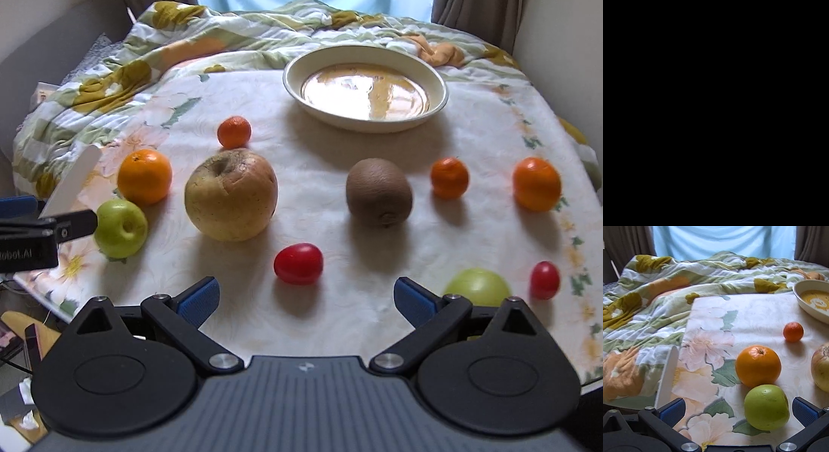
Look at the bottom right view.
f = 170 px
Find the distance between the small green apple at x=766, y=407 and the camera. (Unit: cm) 14.7 centimeters.
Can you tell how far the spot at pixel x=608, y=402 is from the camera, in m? 0.554 meters.
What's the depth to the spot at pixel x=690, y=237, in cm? 132.3 centimeters.
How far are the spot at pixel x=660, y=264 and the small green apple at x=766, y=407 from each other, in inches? 40.0 inches.
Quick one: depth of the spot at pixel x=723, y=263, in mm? 1017 millimeters.
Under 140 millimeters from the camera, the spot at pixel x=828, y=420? Yes.
